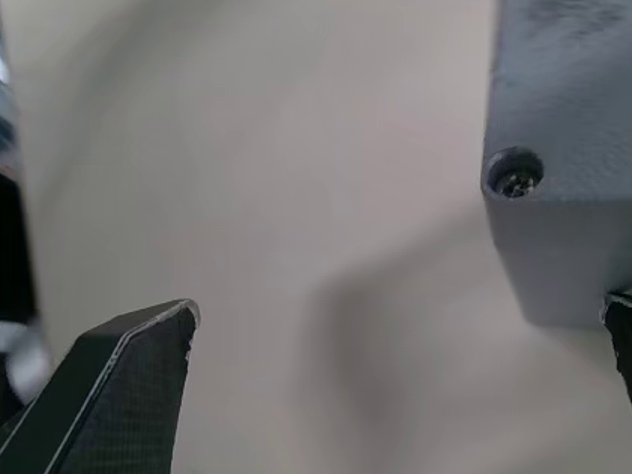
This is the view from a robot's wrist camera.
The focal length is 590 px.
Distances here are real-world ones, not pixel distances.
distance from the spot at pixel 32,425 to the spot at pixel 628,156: 7.5 cm
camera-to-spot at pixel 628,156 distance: 7.1 cm
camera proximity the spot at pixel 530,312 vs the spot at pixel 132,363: the spot at pixel 132,363
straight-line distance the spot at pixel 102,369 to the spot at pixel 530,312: 8.6 cm
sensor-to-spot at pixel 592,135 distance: 7.4 cm
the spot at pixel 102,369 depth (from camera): 7.2 cm
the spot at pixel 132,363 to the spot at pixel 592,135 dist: 6.5 cm
